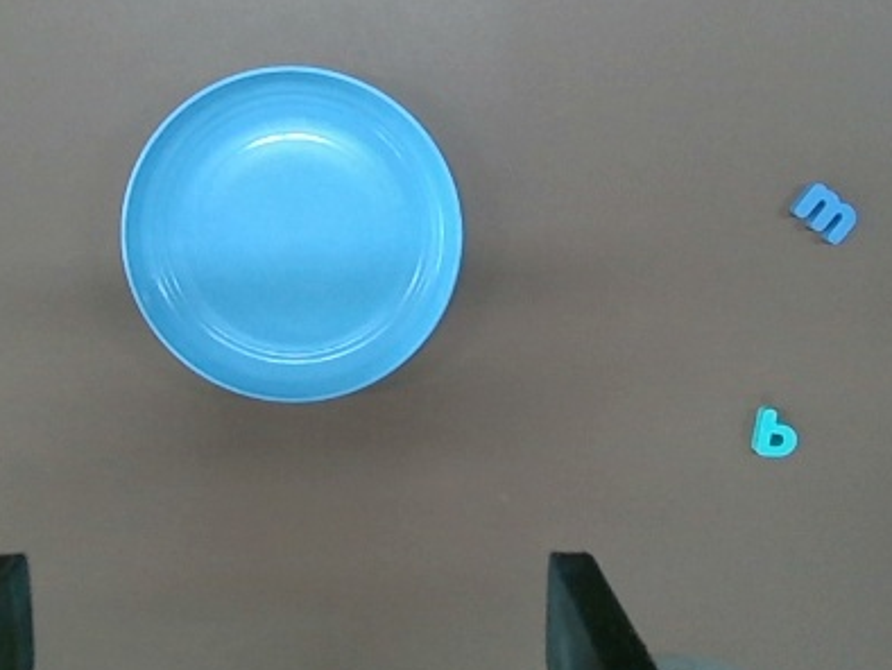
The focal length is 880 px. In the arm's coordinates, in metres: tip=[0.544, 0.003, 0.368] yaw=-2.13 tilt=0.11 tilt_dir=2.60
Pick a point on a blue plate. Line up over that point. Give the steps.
Blue plate: at (290, 207)
Spot straight below the gripper: (328, 223)
Error right in the image ≈ -0.022 m
Error up in the image ≈ 0.010 m
Image right, in the arm's axes = (cos(yaw), sin(yaw)) = (cos(-2.13), sin(-2.13)) = (-0.531, -0.848)
Image up, in the arm's axes = (-sin(yaw), cos(yaw)) = (0.848, -0.531)
Move = error right × image right + error up × image up = -0.022 × (-0.531, -0.848) + 0.010 × (0.848, -0.531) = (0.020, 0.013) m
Target = tip + move = (0.544, 0.003) + (0.020, 0.013) = (0.564, 0.016) m
Distance to move = √(0.020² + 0.013²) = 0.024 m
Already lined up (within 0.02 m)? 0.024 ≥ 0.02, so no
